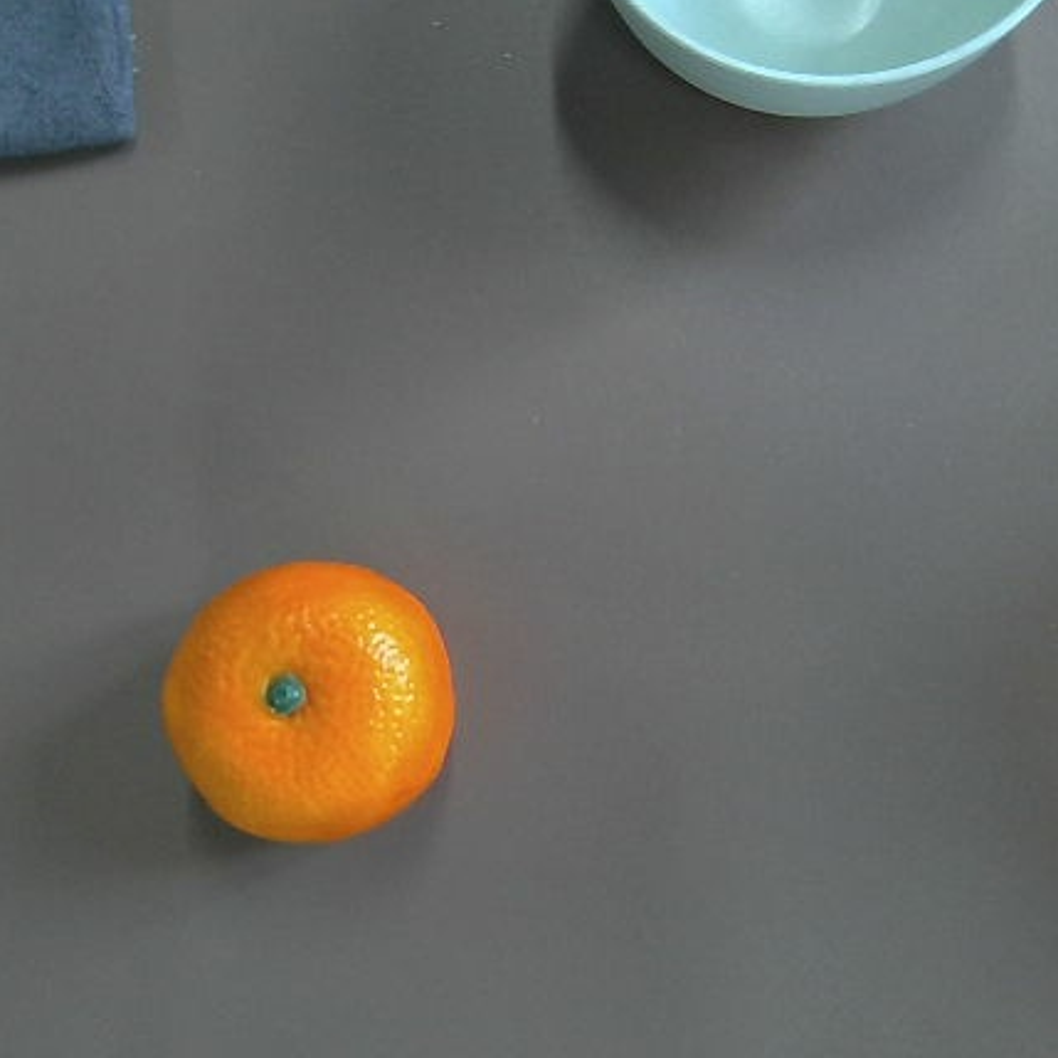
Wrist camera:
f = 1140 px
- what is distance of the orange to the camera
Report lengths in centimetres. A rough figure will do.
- Approx. 27 centimetres.
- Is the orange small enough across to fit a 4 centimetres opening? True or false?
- False.
